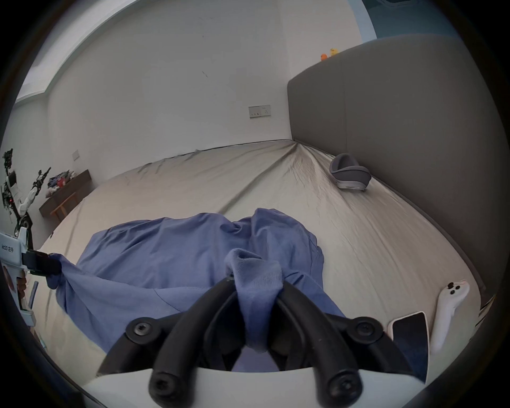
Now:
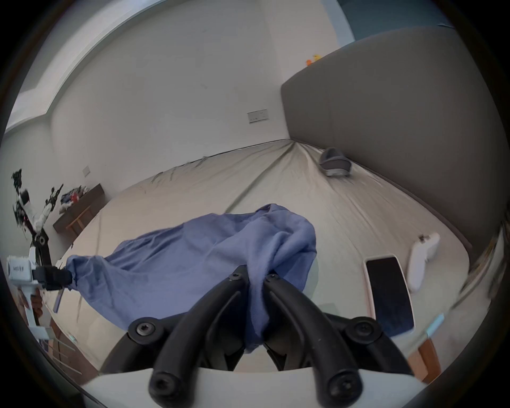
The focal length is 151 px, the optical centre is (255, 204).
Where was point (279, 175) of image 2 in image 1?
[279, 181]
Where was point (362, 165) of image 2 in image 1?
[381, 181]
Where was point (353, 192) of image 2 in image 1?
[373, 213]
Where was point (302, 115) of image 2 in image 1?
[309, 114]
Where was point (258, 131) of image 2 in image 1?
[258, 128]
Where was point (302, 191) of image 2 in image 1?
[310, 205]
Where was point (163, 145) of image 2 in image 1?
[154, 134]
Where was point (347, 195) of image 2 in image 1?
[366, 217]
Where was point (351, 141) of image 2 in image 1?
[368, 149]
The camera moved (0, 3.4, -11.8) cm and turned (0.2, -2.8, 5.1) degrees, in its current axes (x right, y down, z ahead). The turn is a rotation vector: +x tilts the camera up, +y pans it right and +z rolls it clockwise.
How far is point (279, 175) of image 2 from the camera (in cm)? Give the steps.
In image 1: (279, 181)
Lens distortion: small
With the camera's turn undone = (279, 181) rotated by (-0.2, 2.8, -5.1) degrees = (284, 179)
Shift in x = 284 - 279 = 5 px, too small to triangulate
Depth: about 60.0 cm
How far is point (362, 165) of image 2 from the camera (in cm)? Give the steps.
In image 1: (381, 181)
Lens distortion: too large to triangulate
Depth: about 49.2 cm
